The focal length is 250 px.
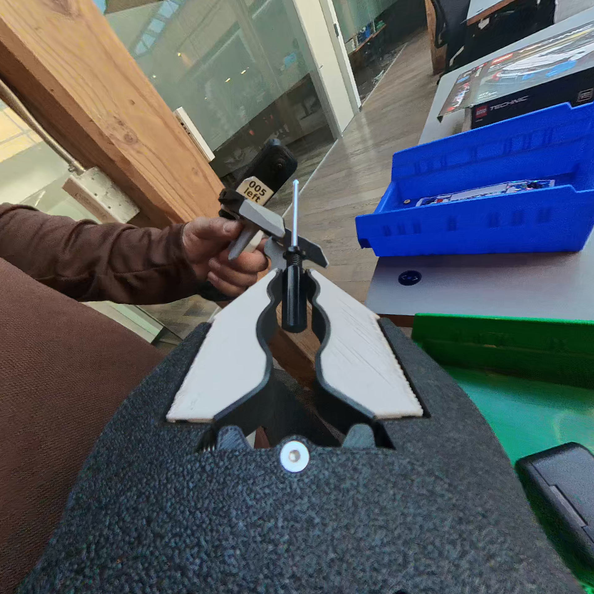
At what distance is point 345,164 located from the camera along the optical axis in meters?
3.055

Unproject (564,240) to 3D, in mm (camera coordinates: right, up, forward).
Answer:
(328, 69, 306)

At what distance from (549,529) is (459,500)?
330 mm

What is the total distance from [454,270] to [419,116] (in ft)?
11.405

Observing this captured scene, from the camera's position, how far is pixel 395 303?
38.9cm

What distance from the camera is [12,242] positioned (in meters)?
0.259

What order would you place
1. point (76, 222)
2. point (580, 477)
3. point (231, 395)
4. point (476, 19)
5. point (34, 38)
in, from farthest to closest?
point (476, 19) > point (34, 38) > point (76, 222) > point (580, 477) > point (231, 395)

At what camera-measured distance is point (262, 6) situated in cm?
261.9

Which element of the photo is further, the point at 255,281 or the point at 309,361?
the point at 309,361

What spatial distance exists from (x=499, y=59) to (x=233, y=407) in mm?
977

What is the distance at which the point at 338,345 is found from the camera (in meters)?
0.085

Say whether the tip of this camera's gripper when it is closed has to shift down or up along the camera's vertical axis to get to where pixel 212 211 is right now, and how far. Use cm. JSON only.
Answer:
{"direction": "up", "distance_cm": 19.0}

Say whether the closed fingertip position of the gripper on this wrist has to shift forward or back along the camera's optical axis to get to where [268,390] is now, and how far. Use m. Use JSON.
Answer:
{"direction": "back", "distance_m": 0.082}

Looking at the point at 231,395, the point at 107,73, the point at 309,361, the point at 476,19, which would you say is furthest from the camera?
the point at 476,19

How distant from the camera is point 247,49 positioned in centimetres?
244.9

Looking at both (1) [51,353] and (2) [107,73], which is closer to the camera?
(1) [51,353]

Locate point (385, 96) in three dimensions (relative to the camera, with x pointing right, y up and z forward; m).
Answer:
(1.516, 3.436, 4.261)

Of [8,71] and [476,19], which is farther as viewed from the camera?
[476,19]

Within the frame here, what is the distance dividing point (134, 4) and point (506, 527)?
2.858m

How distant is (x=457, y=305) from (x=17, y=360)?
44.5 cm

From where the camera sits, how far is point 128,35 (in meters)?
1.671

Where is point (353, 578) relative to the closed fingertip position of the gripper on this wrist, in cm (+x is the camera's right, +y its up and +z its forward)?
(0.9, -5.6, -11.5)

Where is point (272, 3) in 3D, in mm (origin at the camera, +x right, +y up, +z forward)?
(-268, 3236, 2745)

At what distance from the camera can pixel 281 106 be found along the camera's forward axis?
3872 millimetres

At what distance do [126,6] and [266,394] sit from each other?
274.8 cm

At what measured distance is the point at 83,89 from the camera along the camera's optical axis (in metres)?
0.412

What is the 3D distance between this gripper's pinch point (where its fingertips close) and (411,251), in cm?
34.4
